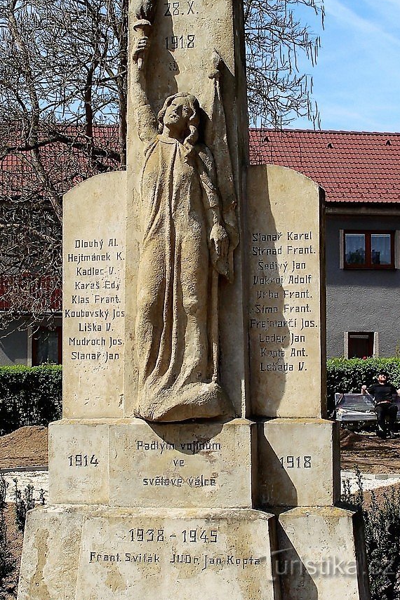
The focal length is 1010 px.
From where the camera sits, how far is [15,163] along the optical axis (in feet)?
59.3

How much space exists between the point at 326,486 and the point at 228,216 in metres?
1.66

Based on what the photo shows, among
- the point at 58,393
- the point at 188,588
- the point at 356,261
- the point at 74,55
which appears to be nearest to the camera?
the point at 188,588

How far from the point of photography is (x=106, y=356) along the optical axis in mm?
6280

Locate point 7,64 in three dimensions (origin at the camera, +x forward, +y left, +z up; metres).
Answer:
(15.64, 2.97, 3.64)

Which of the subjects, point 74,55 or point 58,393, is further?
point 58,393

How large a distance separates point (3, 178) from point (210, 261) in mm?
10901

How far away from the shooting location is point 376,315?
27.4m

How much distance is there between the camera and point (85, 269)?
250 inches

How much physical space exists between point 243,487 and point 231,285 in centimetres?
115

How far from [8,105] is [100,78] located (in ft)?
5.30

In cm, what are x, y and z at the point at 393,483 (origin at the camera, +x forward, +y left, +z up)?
(1408, -268, -254)

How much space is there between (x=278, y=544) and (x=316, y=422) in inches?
28.7

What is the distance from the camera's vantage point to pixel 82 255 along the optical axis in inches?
251

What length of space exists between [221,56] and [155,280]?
1378 millimetres

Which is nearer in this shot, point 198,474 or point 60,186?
point 198,474

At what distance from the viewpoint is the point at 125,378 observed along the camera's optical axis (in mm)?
6012

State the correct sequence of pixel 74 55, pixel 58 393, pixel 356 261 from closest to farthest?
1. pixel 74 55
2. pixel 58 393
3. pixel 356 261

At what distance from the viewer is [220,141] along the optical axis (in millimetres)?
5875

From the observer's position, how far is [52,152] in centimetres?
1644

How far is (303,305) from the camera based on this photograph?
19.8 ft

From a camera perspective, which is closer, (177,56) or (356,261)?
(177,56)

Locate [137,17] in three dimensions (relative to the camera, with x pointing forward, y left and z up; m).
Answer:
(6.09, 0.38, 1.70)
